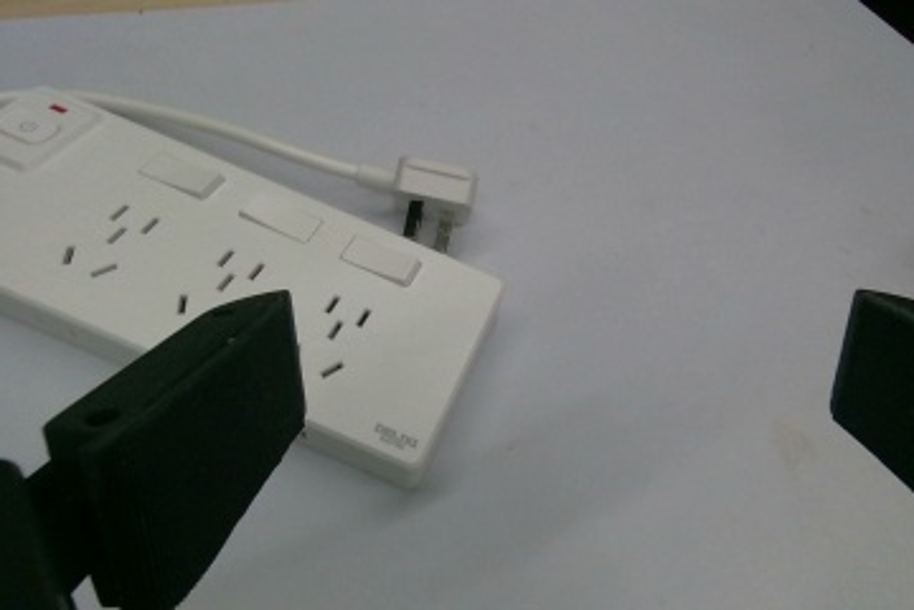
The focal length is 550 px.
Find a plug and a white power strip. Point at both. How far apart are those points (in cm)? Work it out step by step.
Plug: at (435, 184), depth ≈ 23.6 cm
White power strip: at (143, 235), depth ≈ 20.2 cm
Gap across the image ≈ 10.6 cm
Depth gap = 23.6 − 20.2 = 3.4 cm
Total distance = √(gap across the image² + depth gap²) = √(10.6² + 3.4²) = 11.1 cm
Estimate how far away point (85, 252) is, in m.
0.194
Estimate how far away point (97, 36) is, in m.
0.284
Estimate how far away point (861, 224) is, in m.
0.341
